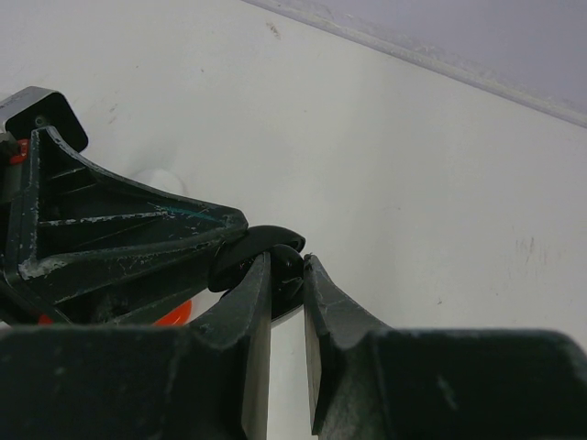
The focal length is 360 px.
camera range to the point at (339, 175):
40.0 cm
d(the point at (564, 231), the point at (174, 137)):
47.3 cm
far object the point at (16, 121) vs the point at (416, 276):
The point at (416, 276)
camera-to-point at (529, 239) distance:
41.8 cm
